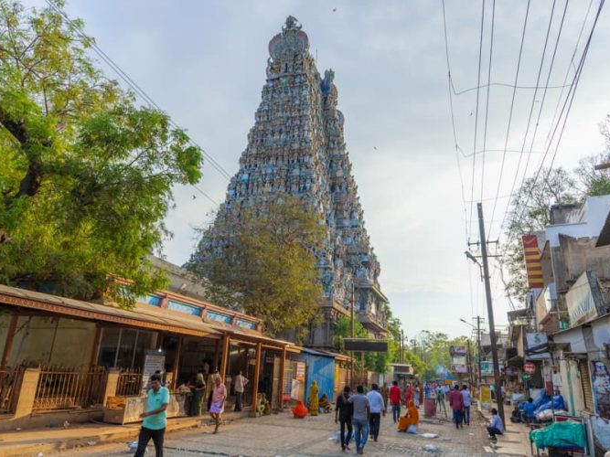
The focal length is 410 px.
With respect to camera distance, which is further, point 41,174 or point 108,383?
point 108,383

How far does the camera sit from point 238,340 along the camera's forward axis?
17047 mm

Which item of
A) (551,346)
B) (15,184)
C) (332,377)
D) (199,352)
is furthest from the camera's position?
(332,377)

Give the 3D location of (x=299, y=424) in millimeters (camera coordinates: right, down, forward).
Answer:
(-203, 7173, 15163)

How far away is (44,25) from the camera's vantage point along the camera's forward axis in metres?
10.8

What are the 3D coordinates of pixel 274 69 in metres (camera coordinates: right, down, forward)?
(-4.58, -24.16, 62.76)

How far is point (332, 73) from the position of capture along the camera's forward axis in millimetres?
75966

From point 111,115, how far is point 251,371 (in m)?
16.5

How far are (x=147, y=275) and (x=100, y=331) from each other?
237cm

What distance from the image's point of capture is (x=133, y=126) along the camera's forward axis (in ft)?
34.9

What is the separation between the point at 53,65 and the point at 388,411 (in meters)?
24.2

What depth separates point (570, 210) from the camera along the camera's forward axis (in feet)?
82.3

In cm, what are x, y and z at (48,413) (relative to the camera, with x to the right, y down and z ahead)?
(-625, 450, 1004)

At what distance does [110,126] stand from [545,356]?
23515 mm

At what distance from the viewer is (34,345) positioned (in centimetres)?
1302

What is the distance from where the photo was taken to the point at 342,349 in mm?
39334

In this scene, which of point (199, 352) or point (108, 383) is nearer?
point (108, 383)

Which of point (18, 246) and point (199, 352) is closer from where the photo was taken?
point (18, 246)

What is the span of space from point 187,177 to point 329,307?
111 feet

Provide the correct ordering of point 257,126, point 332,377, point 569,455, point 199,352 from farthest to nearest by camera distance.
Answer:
point 257,126, point 332,377, point 199,352, point 569,455

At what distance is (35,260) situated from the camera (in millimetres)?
11559

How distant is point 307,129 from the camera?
5522 cm

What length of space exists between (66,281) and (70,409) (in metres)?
3.60
